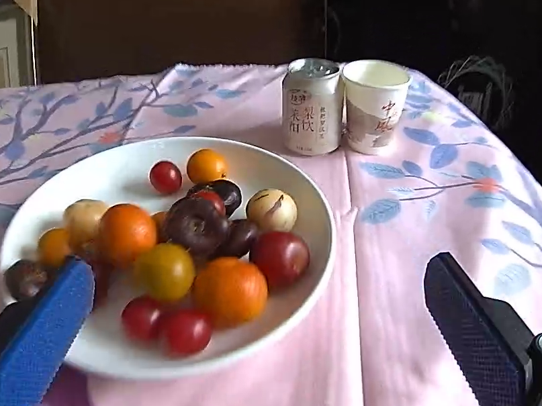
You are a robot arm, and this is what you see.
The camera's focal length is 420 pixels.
Input: To reach the white plate at (x=114, y=176), which way would the dark brown fruit at (x=196, y=225) need to slide across the image, right or left?
Output: left
Input: Which is it in the photo: is the paper cup up or down from the white plate at (x=114, y=176)?
Output: up
Input: Judging by depth from the camera, is the orange at (x=129, y=231) closer or farther than the white plate at (x=114, y=176)?
Output: closer
Input: Which horizontal direction does the white plate at (x=114, y=176) take toward the paper cup in this image, right or left?
Output: right
